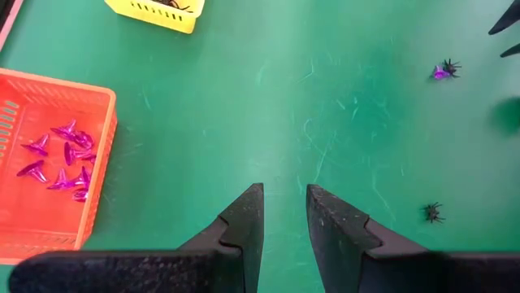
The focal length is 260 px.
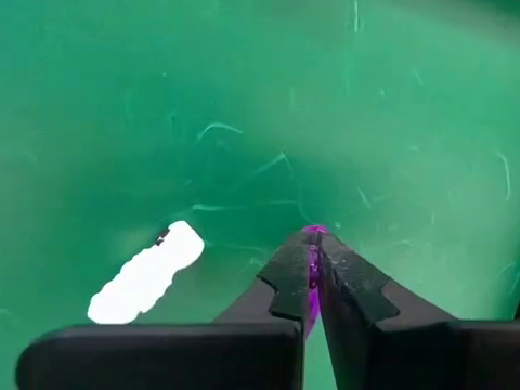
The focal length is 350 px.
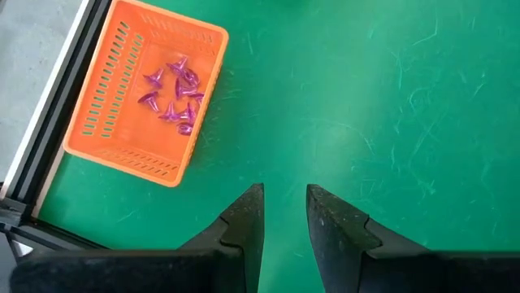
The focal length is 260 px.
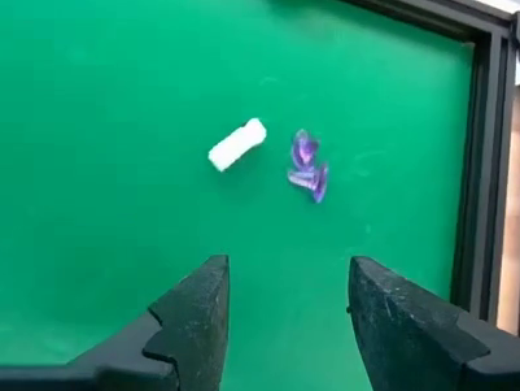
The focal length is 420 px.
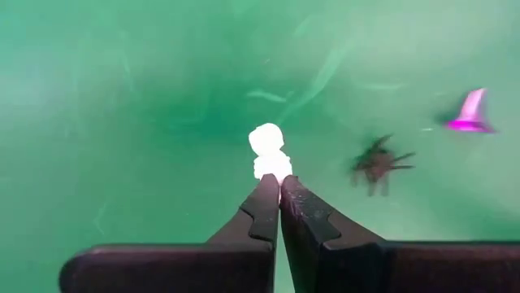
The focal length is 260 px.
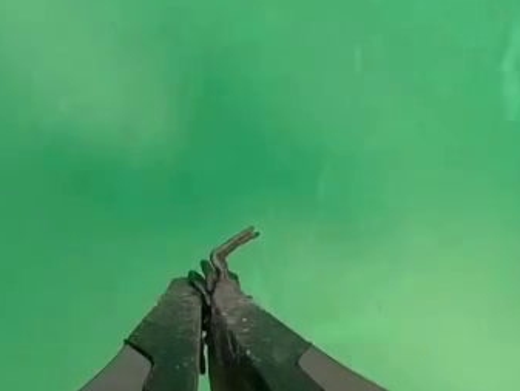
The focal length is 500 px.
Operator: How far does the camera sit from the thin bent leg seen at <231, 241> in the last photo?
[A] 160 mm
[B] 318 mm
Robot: [A]
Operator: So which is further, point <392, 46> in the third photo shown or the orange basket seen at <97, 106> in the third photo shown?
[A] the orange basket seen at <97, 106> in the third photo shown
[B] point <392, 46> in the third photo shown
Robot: [B]
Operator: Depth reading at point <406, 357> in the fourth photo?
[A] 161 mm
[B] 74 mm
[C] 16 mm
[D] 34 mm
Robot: [B]
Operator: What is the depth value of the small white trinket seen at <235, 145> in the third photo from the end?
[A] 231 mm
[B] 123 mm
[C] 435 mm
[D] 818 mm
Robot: [A]
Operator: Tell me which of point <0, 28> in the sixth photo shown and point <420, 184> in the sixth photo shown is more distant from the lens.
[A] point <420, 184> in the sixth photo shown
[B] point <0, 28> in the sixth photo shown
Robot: [A]
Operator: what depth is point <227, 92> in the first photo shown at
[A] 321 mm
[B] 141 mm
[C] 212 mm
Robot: [A]
